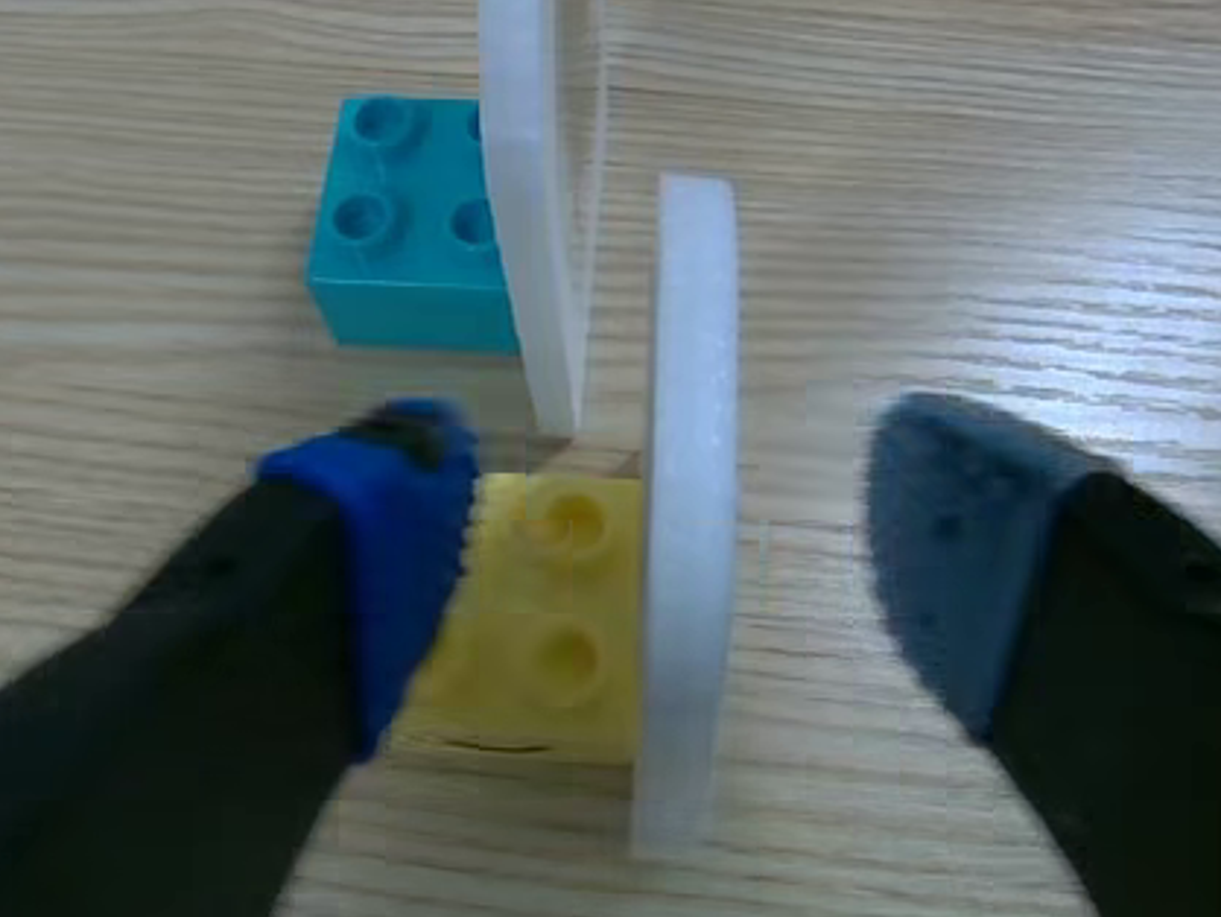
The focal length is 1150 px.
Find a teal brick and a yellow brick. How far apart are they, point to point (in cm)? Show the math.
Teal brick: pixel (407, 229), depth ~ 15.6 cm
Yellow brick: pixel (544, 623), depth ~ 13.0 cm
Gap across the image ~ 5.2 cm
Depth gap = 15.6 - 13.0 = 2.6 cm
Distance = sqrt(gap across the image**2 + depth gap**2) = sqrt(5.2**2 + 2.6**2) = 5.8 cm
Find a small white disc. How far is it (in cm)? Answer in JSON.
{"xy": [687, 530], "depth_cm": 9.2}
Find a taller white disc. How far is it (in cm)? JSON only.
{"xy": [538, 30], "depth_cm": 10.1}
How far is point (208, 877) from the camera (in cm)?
8.7
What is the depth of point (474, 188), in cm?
15.9
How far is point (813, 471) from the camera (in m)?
0.17
